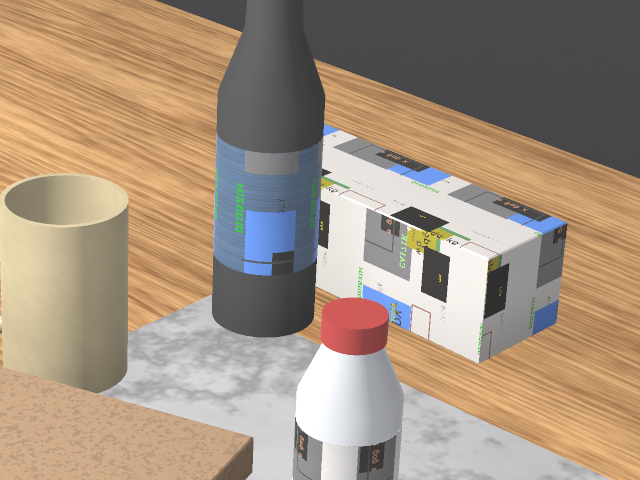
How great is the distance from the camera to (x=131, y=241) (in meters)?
1.243

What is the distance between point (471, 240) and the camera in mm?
1113

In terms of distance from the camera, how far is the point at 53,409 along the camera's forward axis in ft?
3.326

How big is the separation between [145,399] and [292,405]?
3.12 inches

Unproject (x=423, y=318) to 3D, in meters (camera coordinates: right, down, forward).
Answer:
(0.059, 0.045, 1.142)

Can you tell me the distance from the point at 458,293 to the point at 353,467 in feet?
0.805

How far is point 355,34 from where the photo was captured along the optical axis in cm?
352.2

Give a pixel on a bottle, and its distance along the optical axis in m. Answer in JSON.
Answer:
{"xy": [349, 399], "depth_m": 0.879}

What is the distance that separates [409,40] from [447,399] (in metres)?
2.462

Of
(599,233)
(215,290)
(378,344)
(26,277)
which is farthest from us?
(599,233)

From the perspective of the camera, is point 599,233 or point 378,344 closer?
point 378,344

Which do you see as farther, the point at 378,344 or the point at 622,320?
the point at 622,320

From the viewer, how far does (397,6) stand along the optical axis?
3.667 meters

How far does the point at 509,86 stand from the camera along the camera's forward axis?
10.922 feet

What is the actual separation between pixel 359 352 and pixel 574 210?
18.52 inches

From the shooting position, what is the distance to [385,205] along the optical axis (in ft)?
3.771

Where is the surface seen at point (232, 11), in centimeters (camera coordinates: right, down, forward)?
(-15.8, -41.4, 360.0)

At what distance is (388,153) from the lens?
1218mm
